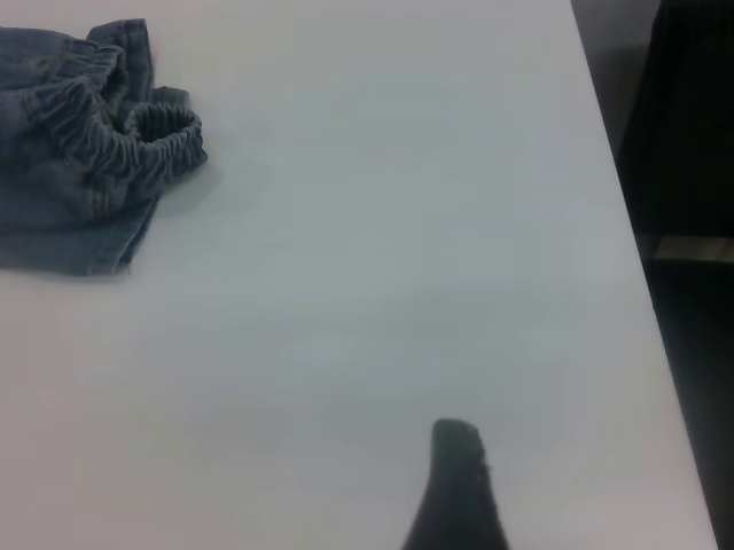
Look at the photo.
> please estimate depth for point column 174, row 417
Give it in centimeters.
Looks like 43.3 cm.
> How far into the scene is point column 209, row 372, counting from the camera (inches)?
17.7 in or so.
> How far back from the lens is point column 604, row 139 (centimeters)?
Maybe 56.5 cm.
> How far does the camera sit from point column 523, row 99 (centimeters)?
Close to 59.1 cm.
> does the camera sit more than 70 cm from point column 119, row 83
No.
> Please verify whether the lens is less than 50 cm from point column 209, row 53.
No.
